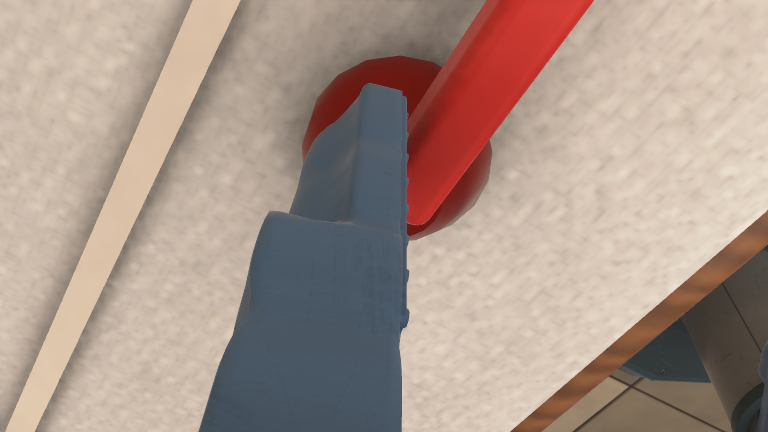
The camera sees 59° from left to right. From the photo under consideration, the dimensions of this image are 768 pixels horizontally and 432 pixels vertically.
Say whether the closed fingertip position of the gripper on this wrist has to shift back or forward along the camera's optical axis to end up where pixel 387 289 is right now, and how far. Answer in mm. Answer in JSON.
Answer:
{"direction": "back", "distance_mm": 64}

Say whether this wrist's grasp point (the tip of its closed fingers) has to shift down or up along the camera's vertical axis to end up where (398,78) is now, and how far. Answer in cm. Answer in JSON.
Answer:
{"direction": "up", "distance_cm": 2.1}

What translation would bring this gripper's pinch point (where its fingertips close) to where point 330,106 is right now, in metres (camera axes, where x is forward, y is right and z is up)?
(0.022, -0.015, 0.015)

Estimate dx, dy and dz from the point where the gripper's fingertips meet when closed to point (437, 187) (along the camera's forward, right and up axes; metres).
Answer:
(0.004, 0.011, -0.007)

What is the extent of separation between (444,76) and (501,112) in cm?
1.5

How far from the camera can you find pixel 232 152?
7.79 inches

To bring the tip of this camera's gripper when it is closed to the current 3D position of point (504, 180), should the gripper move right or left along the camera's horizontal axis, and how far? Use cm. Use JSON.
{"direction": "right", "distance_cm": 3.4}

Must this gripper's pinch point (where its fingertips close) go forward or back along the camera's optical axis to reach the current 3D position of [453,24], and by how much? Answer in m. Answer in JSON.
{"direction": "forward", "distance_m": 0.023}

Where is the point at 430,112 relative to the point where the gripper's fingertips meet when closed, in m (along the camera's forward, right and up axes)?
(-0.004, 0.008, 0.009)

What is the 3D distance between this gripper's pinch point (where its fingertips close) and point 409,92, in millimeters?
25

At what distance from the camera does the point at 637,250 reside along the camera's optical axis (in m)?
0.213

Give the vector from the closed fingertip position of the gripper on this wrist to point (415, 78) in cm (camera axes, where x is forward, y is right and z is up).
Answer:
(1.9, 0.6, 2.1)

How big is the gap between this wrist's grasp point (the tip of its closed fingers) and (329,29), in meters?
0.046

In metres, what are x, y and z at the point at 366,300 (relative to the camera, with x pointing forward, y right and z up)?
(0.084, -0.002, -0.011)

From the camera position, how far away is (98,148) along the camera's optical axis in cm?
19.9

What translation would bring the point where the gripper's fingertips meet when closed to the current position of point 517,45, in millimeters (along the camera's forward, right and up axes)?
(-16, 25, 21)

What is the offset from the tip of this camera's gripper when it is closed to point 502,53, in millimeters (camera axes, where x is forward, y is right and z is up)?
(-15, 22, 20)

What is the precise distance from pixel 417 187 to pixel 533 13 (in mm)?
46

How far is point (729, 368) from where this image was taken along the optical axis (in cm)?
82.5

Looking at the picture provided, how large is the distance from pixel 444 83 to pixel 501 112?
0.014m
